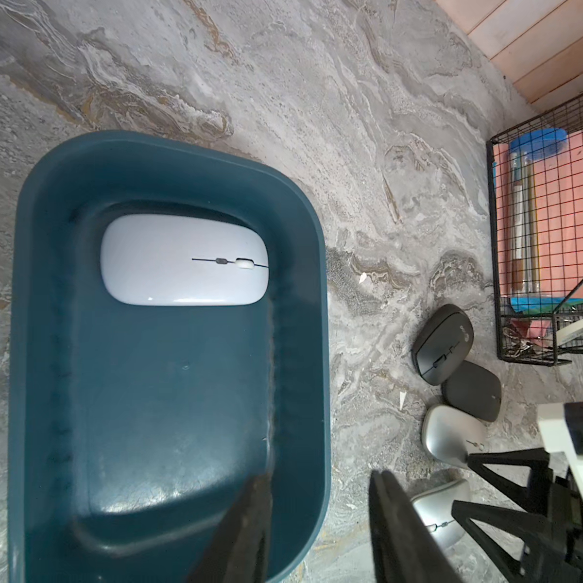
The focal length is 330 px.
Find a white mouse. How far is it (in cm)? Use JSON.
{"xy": [185, 259], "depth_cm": 21.7}
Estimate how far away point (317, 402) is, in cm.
22.8
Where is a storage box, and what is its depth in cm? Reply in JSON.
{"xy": [38, 303], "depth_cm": 15.9}
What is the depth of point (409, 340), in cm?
36.6
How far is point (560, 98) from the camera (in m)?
0.583
